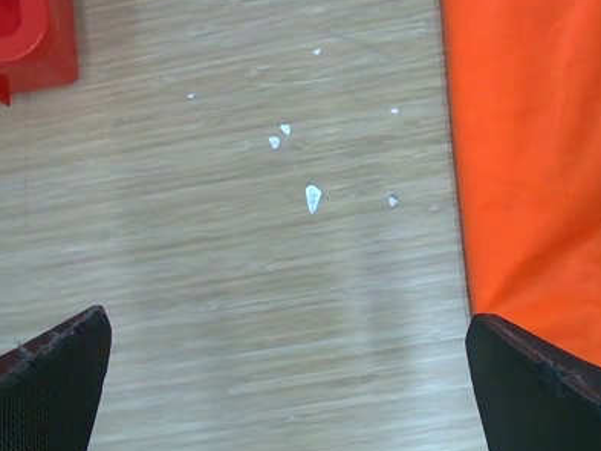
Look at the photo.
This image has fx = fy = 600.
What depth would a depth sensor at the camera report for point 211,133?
Approx. 0.367m

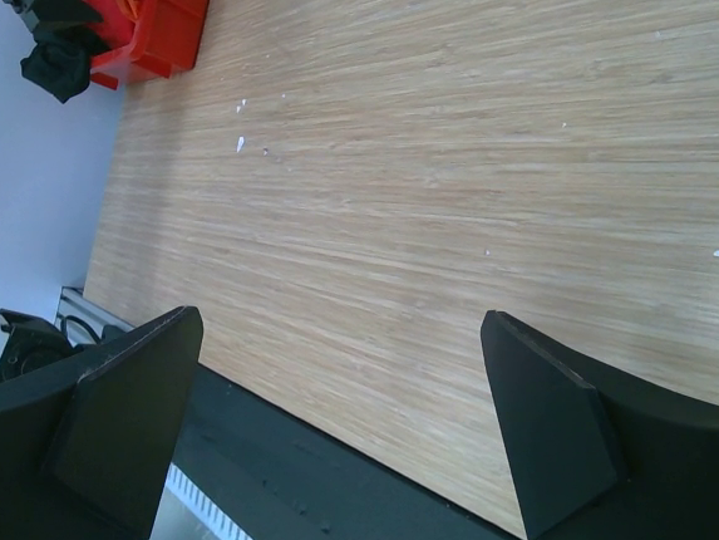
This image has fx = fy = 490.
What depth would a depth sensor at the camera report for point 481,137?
Approx. 0.307m

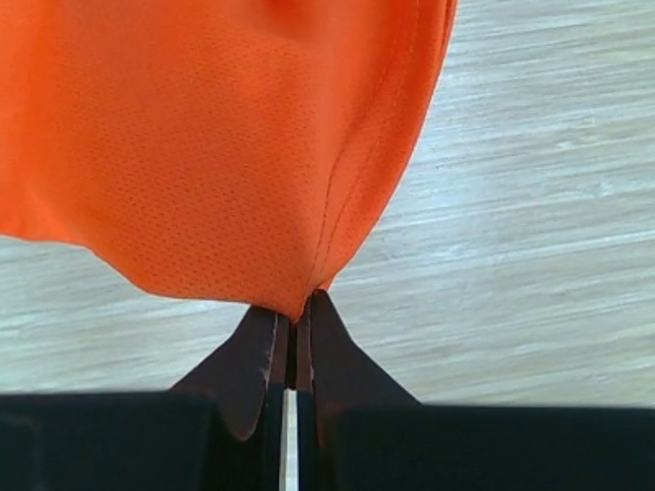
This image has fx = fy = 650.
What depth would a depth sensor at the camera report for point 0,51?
Approx. 0.201m

